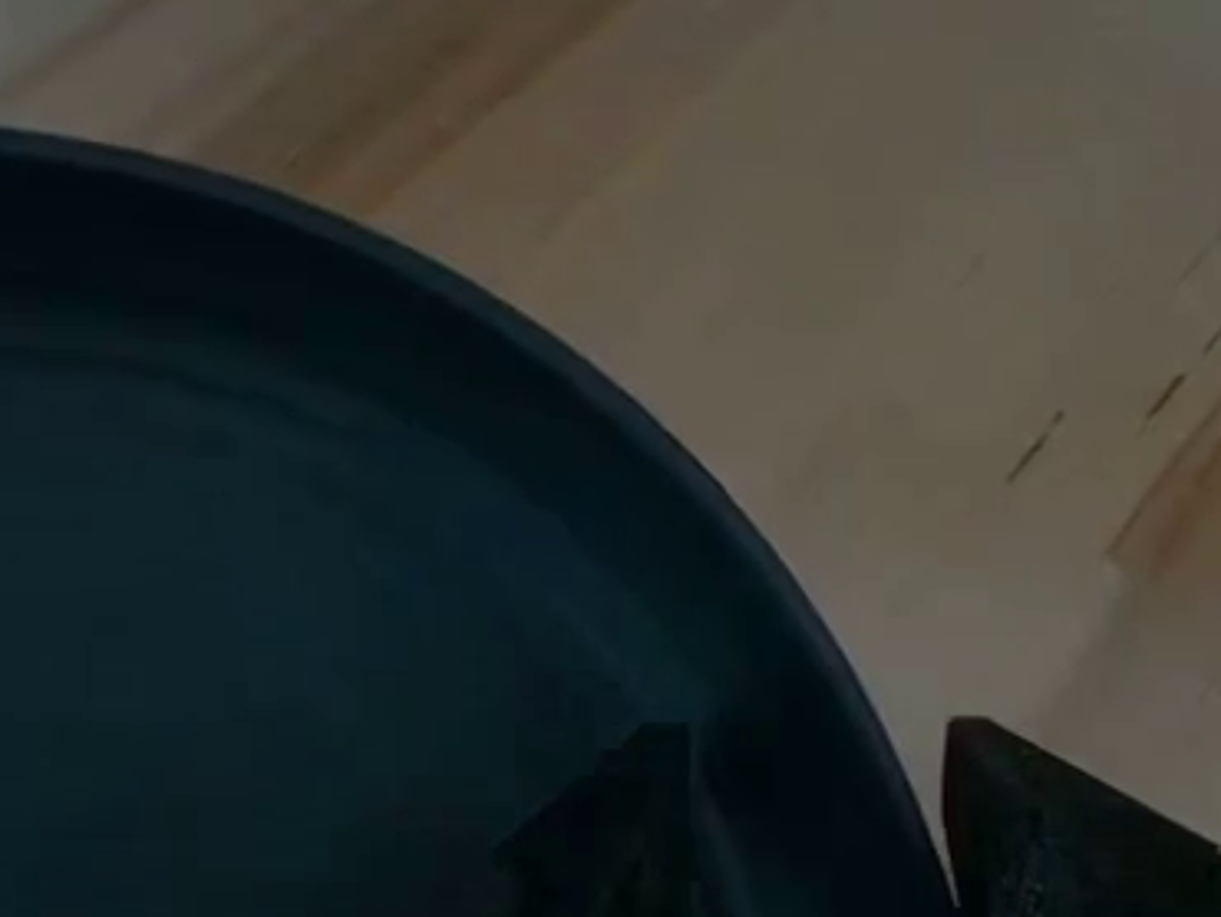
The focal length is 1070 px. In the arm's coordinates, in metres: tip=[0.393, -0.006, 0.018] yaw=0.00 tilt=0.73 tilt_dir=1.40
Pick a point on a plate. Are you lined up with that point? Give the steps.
Plate: pixel (166, 644)
Where the gripper would land if lowered straight down: (816, 789)
Error right in the image: about -0.074 m
Error up in the image: about 0.017 m
Image right, in the arm's axes = (cos(yaw), sin(yaw)) = (cos(0.00), sin(0.00)) = (1.000, 0.000)
Image up, in the arm's axes = (-sin(yaw), cos(yaw)) = (0.000, 1.000)
Move = error right * image right + error up * image up = -0.074 * (1.000, 0.000) + 0.017 * (0.000, 1.000) = (-0.074, 0.017) m
Target = tip + move = (0.393, -0.006) + (-0.074, 0.017) = (0.319, 0.011) m
Length of the move = sqrt((-0.074)^2 + 0.017^2) = 0.076 m
Lined up (within 0.02 m)? 0.076 >= 0.02, so no
